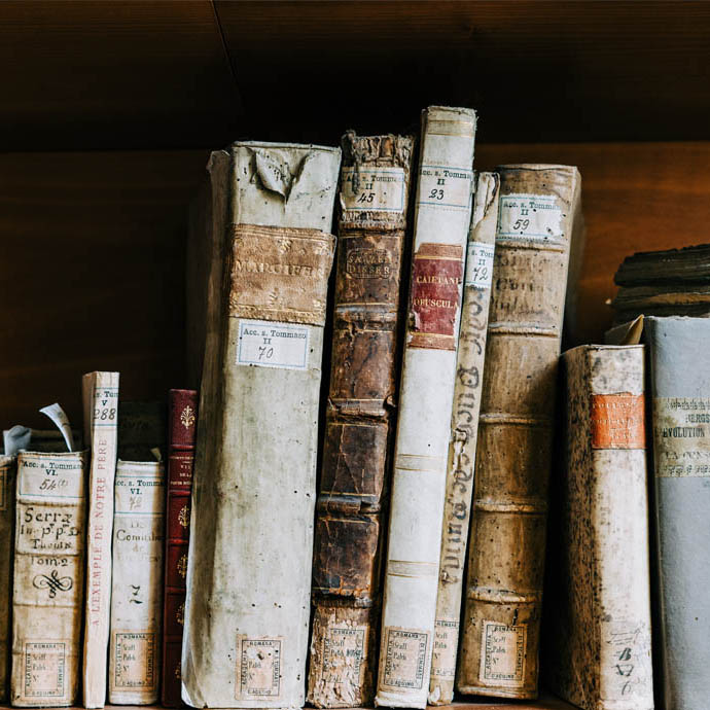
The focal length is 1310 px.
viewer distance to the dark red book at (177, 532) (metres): 0.616
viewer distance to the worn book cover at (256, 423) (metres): 0.608
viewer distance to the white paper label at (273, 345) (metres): 0.611
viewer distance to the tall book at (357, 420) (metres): 0.615
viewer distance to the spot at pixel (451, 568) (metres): 0.623
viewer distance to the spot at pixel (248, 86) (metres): 0.698
